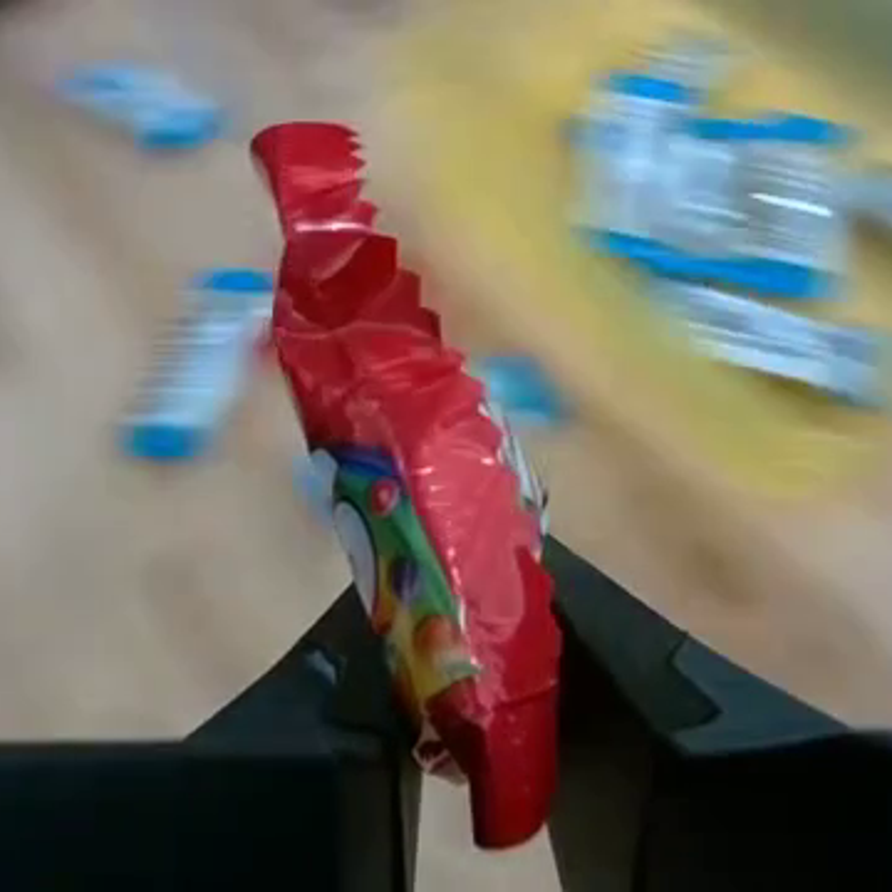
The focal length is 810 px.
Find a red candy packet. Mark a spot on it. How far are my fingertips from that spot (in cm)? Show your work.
Where the fingertips would meet: pixel (482, 577), depth ≈ 10.9 cm
Red candy packet: pixel (410, 472), depth ≈ 7.4 cm
Ahead = object depth − fingertip depth = 7.4 − 10.9 = -3.5 cm
Right of the fingertips ≈ -1.0 cm
Down from the fingertips ≈ -1.5 cm
Distance = √(ahead² + right² + down²) = √((-3.5)² + (-1.0)² + (-1.5)²) = 3.9 cm
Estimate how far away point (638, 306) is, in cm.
33.2
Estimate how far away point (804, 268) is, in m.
0.32
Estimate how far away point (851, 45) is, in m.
0.36
